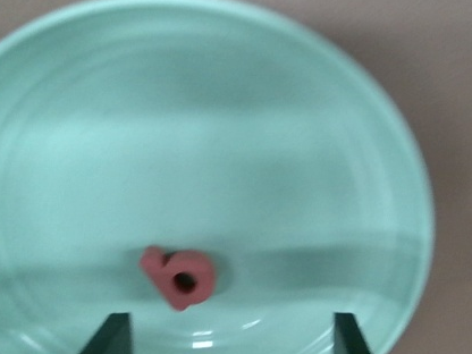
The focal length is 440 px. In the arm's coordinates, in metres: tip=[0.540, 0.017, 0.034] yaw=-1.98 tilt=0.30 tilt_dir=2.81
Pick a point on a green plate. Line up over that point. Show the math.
Green plate: pixel (171, 119)
Spot straight below the gripper: (234, 272)
Offset right in the image ≈ -0.022 m
Offset up in the image ≈ 0.071 m
Image right, in the arm's axes = (cos(yaw), sin(yaw)) = (cos(-1.98), sin(-1.98)) = (-0.398, -0.917)
Image up, in the arm's axes = (-sin(yaw), cos(yaw)) = (0.917, -0.398)
Move = offset right * image right + offset up * image up = -0.022 * (-0.398, -0.917) + 0.071 * (0.917, -0.398) = (0.074, -0.008) m
New position = tip + move = (0.540, 0.017) + (0.074, -0.008) = (0.614, 0.009) m
Length of the move = sqrt(0.074^2 + (-0.008)^2) = 0.074 m
Already lined up (within 0.02 m)? 0.074 >= 0.02, so no
